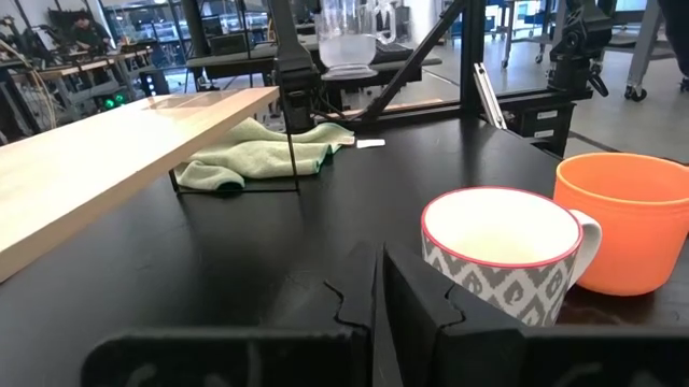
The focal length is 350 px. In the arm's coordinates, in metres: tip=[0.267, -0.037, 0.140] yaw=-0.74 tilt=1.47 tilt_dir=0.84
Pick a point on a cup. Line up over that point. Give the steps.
Cup: at (510, 245)
Going straight down, the gripper lands: below the image
Gap right in the image: about 0.068 m
Gap up in the image: about 0.058 m
Image right, in the arm's axes = (cos(yaw), sin(yaw)) = (cos(-0.74), sin(-0.74)) = (0.738, -0.674)
Image up, in the arm's axes = (-sin(yaw), cos(yaw)) = (0.674, 0.738)
Move = gap right * image right + gap up * image up = 0.068 * (0.738, -0.674) + 0.058 * (0.674, 0.738) = (0.089, -0.003) m
Target = tip + move = (0.267, -0.037) + (0.089, -0.003) = (0.356, -0.040) m
Distance to move = sqrt(0.089^2 + (-0.003)^2) = 0.089 m
Lined up before the move (within 0.02 m)? 0.089 >= 0.02, so no
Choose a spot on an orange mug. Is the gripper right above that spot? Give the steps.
Orange mug: at (626, 187)
Going straight down, the gripper lands: below the image
Gap right in the image: about 0.212 m
Gap up in the image: about 0.172 m
Image right, in the arm's axes = (cos(yaw), sin(yaw)) = (cos(-0.74), sin(-0.74)) = (0.738, -0.674)
Image up, in the arm's axes = (-sin(yaw), cos(yaw)) = (0.674, 0.738)
Move = gap right * image right + gap up * image up = 0.212 * (0.738, -0.674) + 0.172 * (0.674, 0.738) = (0.272, -0.016) m
Target = tip + move = (0.267, -0.037) + (0.272, -0.016) = (0.539, -0.053) m
Distance to move = sqrt(0.272^2 + (-0.016)^2) = 0.272 m
Lined up (within 0.02 m)? 0.272 >= 0.02, so no
